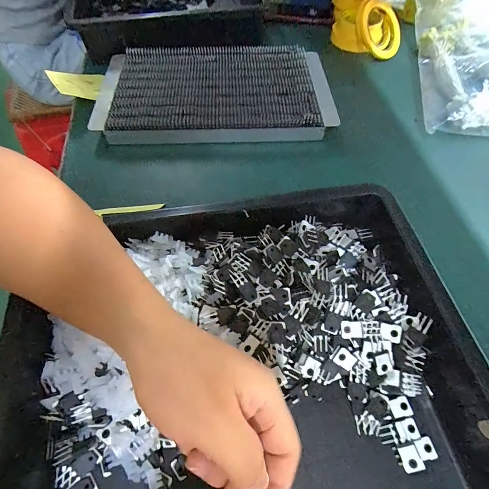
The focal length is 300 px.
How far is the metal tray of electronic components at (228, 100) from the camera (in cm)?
50.0
